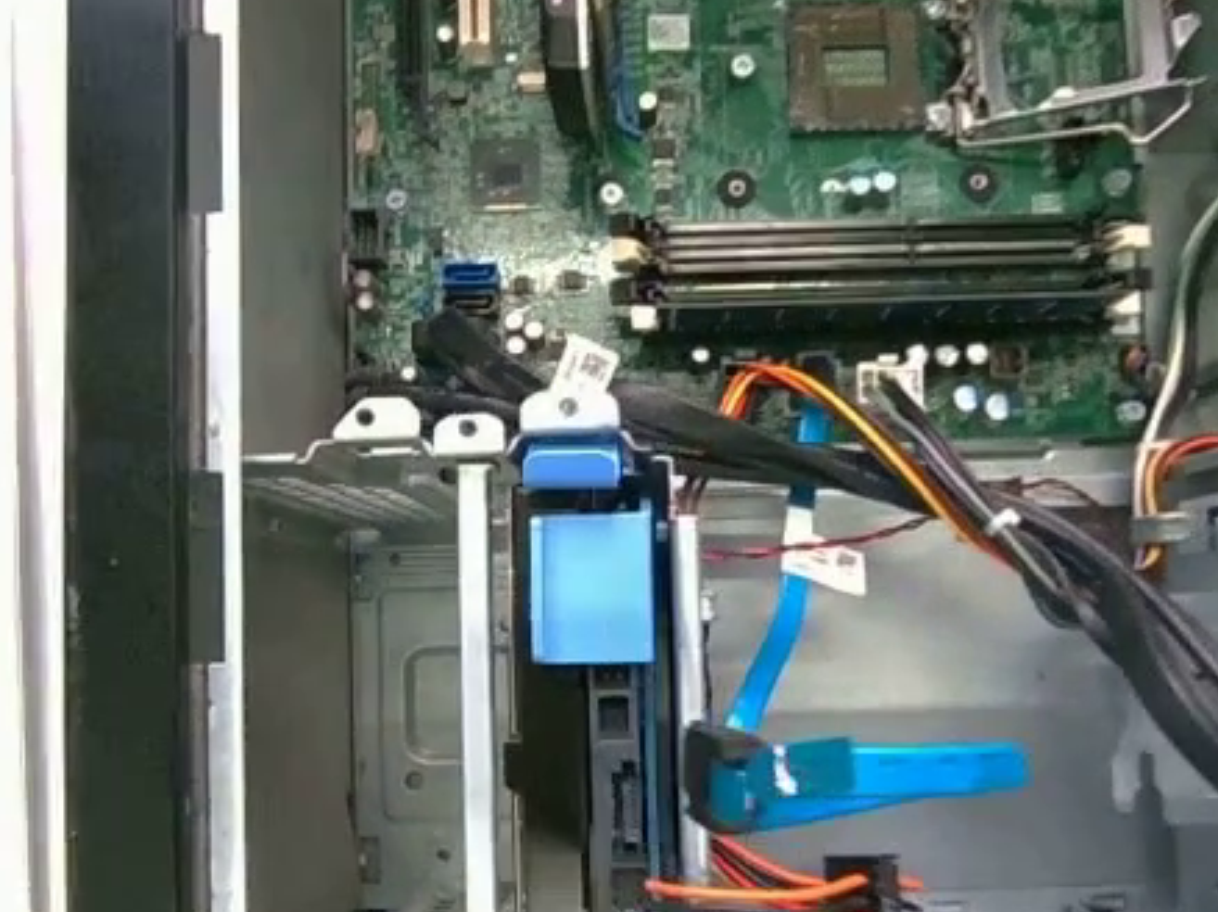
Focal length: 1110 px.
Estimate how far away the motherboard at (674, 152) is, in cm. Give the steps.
Actual size ≈ 24.7 cm
Edges: (351, 152), (1133, 152)
Apparent size = 1133 − 351 = 782 px
Depth = focal length × actual size / apparent size = 1110 × 24.7 / 782 = 35.1 cm
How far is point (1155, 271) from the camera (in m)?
0.355
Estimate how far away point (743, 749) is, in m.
0.161
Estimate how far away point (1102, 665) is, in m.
0.358
